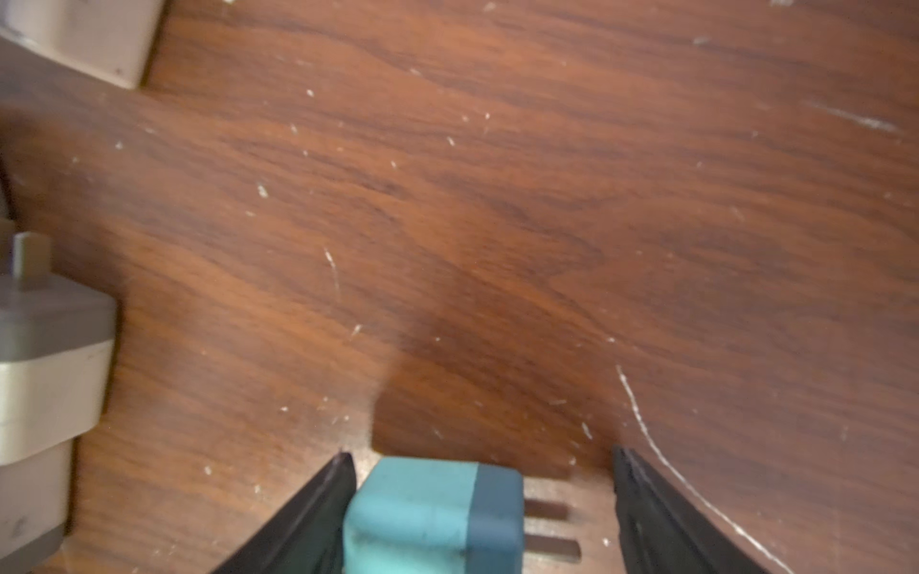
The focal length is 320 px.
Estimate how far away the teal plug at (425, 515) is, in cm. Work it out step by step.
True size ≈ 4.3 cm
Opposite edges: (345, 515), (523, 515)
Size in pixels = 523 - 345 = 178 px
Depth = focal length * true size / size in pixels = 320 * 4.3 / 178 = 7.7 cm
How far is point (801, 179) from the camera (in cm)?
8.1
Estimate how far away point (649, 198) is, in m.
0.085
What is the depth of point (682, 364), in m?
0.088
